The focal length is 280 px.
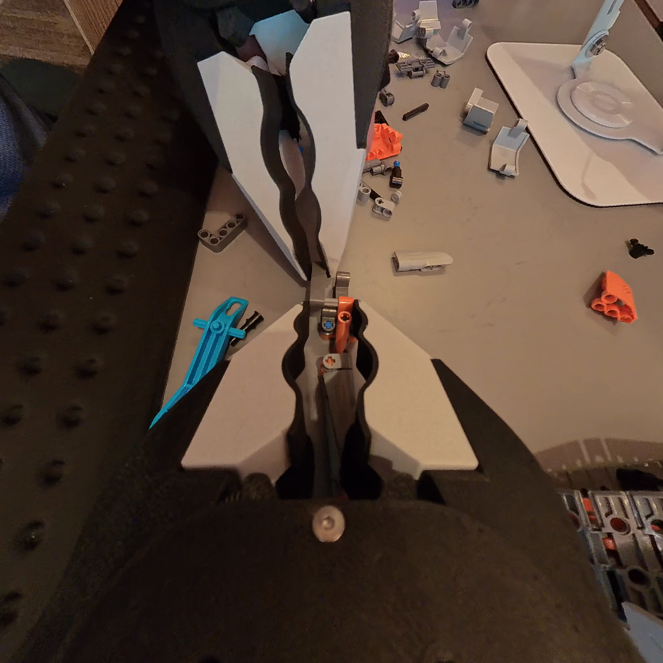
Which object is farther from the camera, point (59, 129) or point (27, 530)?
point (59, 129)

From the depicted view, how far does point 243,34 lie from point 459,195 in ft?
0.576

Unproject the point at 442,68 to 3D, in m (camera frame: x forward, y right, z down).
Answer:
(0.280, 0.111, -0.264)

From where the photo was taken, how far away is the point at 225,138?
0.420 ft

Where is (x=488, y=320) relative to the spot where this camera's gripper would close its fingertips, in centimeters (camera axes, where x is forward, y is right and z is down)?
(3.1, 10.3, 0.8)

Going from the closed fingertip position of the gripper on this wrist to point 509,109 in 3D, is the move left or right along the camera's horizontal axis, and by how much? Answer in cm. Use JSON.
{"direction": "right", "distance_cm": 17.1}

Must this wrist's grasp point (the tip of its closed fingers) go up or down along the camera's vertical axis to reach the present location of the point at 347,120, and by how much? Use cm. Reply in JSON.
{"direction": "up", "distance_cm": 7.1}

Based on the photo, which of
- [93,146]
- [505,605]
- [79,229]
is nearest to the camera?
[505,605]

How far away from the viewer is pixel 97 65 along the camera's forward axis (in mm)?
201

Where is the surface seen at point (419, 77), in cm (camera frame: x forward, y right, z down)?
(27.1, 8.5, -24.8)

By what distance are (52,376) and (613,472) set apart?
11.43 inches

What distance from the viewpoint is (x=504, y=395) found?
0.548 feet

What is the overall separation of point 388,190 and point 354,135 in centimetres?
11.0

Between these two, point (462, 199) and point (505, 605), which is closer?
point (505, 605)

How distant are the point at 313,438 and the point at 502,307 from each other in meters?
0.151

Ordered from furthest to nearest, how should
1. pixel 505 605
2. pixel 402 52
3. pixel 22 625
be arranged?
pixel 402 52, pixel 22 625, pixel 505 605

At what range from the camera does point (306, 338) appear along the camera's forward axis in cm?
12.9

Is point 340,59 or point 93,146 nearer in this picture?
point 340,59

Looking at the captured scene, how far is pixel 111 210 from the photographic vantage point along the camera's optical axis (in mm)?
160

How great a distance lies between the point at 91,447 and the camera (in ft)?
0.391

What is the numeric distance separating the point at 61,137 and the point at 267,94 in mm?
155

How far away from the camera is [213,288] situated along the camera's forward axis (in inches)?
6.77

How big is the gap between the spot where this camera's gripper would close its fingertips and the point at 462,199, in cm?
15.2

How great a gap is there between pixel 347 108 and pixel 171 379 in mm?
154

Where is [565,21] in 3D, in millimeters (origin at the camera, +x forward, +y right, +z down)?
(343, 288, -382)

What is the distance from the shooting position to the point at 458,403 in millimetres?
78

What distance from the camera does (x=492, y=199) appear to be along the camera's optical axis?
0.733 ft
